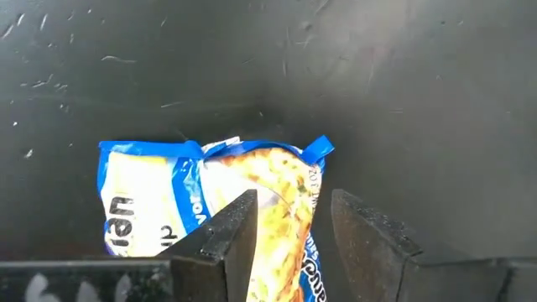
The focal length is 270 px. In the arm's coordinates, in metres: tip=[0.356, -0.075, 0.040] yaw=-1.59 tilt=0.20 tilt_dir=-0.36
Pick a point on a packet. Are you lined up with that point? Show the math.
Packet: at (169, 184)
Going straight down, the gripper lands at: (293, 195)
Offset right in the image ~ -0.054 m
Offset up in the image ~ 0.005 m
Image right, in the arm's axes = (cos(yaw), sin(yaw)) = (cos(-1.59), sin(-1.59)) = (-0.019, -1.000)
Image up, in the arm's axes = (-sin(yaw), cos(yaw)) = (1.000, -0.019)
Move = offset right * image right + offset up * image up = -0.054 * (-0.019, -1.000) + 0.005 * (1.000, -0.019) = (0.006, 0.054) m
Goal = tip + move = (0.356, -0.075) + (0.006, 0.054) = (0.362, -0.021) m
Length of the move = sqrt(0.006**2 + 0.054**2) = 0.054 m
Lined up (within 0.02 m)? 0.054 >= 0.02, so no
